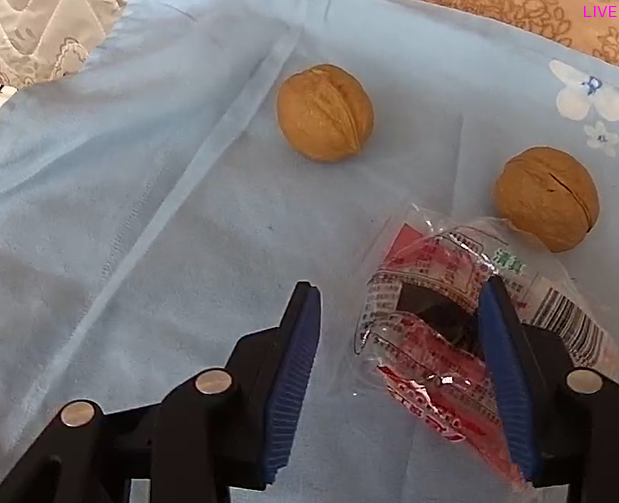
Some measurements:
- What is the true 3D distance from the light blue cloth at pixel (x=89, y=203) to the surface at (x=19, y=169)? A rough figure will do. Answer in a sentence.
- From the light blue cloth at pixel (x=89, y=203) to the surface at (x=19, y=169) it is 3cm.
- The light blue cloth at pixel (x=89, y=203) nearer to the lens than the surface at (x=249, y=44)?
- yes
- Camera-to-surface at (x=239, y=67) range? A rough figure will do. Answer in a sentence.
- The picture puts the surface at (x=239, y=67) at a depth of 18cm.
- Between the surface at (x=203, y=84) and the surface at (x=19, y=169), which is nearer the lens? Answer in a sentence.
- In this photo, of the surface at (x=19, y=169) and the surface at (x=203, y=84), the one closer to the camera is the surface at (x=19, y=169).
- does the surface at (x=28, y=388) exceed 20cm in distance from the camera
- no
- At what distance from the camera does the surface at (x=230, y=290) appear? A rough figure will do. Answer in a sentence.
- Along the camera's viewing axis, the surface at (x=230, y=290) is 14cm out.
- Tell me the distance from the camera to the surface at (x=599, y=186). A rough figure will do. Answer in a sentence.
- From where the picture was taken, the surface at (x=599, y=186) is about 18cm away.
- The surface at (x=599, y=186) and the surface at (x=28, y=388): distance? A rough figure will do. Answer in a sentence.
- The distance of the surface at (x=599, y=186) from the surface at (x=28, y=388) is about 23cm.
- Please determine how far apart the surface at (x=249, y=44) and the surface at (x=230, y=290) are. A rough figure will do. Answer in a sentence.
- The segment joining the surface at (x=249, y=44) and the surface at (x=230, y=290) has a length of 10cm.
